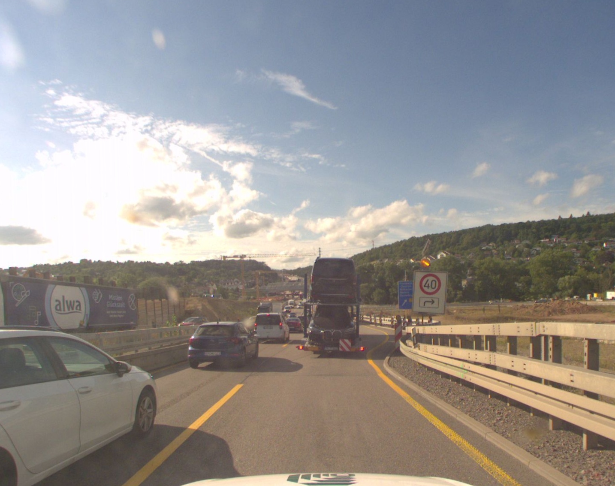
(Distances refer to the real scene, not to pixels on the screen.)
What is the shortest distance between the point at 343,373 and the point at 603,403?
308 inches

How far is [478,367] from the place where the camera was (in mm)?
7033

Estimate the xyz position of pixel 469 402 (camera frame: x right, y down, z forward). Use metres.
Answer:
(2.70, 2.59, 6.52)

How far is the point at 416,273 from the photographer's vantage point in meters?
15.9

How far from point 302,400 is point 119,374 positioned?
3.73 m

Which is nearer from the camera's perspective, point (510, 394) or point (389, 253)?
point (510, 394)

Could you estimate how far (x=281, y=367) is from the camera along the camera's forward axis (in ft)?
40.8

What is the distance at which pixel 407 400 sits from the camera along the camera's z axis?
7167mm

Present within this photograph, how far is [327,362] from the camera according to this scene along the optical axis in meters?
13.9

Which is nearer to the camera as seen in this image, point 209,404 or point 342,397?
point 209,404

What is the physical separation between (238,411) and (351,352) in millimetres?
8813

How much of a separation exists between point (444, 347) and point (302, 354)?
8283 millimetres

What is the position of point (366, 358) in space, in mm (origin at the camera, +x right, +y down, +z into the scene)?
(2288, 4336, 15437)

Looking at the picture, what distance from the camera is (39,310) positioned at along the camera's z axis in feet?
81.1

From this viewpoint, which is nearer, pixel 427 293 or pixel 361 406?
pixel 361 406

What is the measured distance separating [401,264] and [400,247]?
64 cm

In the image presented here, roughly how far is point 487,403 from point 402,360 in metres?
7.52

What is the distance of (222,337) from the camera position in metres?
12.3

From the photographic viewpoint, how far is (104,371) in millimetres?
3988

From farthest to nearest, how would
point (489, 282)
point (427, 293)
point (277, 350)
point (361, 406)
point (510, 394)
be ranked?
point (277, 350) > point (427, 293) > point (489, 282) > point (361, 406) > point (510, 394)

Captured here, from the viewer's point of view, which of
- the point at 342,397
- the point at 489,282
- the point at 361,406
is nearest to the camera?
the point at 361,406

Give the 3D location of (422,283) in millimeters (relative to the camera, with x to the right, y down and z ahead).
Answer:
(4416, 1508, 15839)

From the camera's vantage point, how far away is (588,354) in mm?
4151
